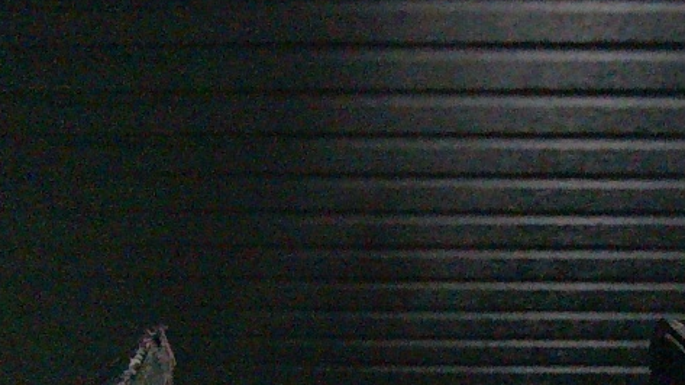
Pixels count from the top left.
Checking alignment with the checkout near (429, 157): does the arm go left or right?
right
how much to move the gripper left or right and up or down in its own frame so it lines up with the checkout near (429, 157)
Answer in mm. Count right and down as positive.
30, 51
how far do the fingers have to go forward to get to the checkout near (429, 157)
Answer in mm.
198
